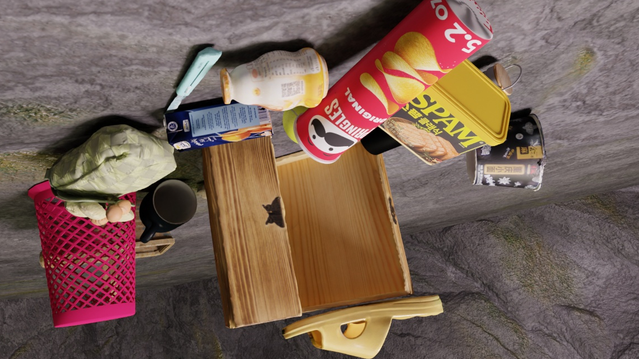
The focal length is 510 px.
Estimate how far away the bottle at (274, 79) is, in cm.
53.2
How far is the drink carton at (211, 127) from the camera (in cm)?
64.9
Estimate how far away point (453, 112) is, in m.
0.570
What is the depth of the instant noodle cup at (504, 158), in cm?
91.8
